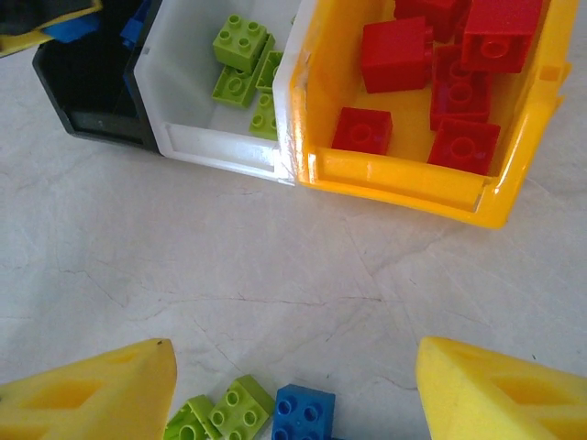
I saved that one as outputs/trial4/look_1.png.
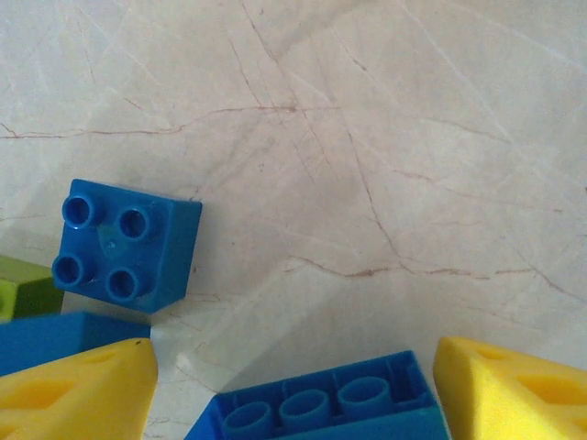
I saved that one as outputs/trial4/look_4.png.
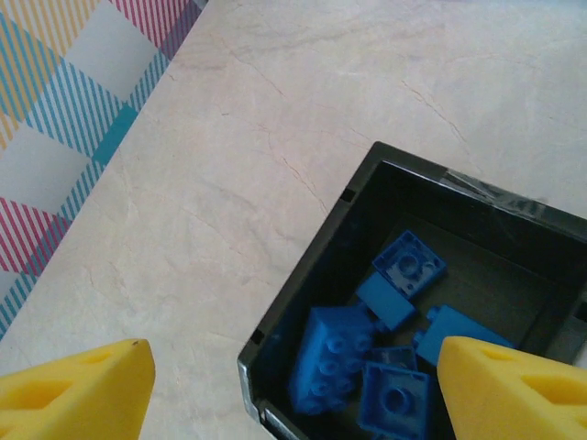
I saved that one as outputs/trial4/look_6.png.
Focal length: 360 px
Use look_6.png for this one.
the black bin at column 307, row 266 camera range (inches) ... 8
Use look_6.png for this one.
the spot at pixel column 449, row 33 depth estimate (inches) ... 11
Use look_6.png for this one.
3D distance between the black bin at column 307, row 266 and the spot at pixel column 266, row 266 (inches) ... 4
